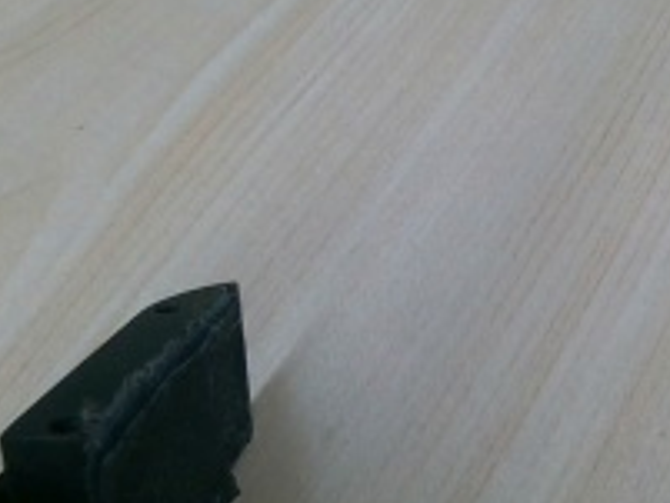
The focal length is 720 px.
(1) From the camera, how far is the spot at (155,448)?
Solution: Close to 72 millimeters.
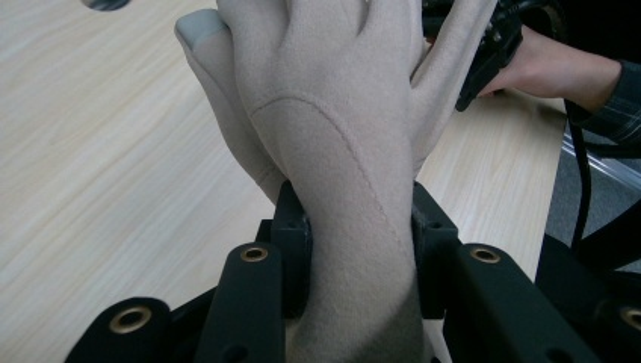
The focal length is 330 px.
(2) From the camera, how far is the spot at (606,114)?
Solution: Close to 334 millimeters.
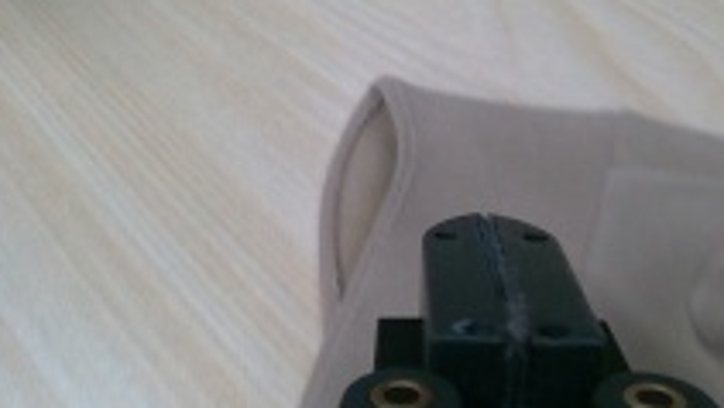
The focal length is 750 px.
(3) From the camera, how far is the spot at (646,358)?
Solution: Close to 132 millimeters.
